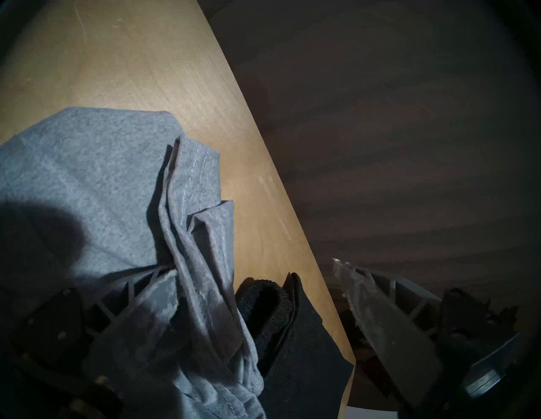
From where the picture was taken, the spot at pixel (145, 35) is about 137mm away.
With the spot at pixel (215, 95) set to zero depth, the spot at pixel (326, 356) sits at 121mm.
Seen from the camera, the spot at pixel (86, 93) lies at a depth of 103mm.
The distance between the lens and the spot at pixel (86, 252) is 88mm.
The spot at pixel (241, 234) appears at a camera distance of 211mm.
Along the camera's viewing axis, the spot at pixel (467, 156) is 568mm out.
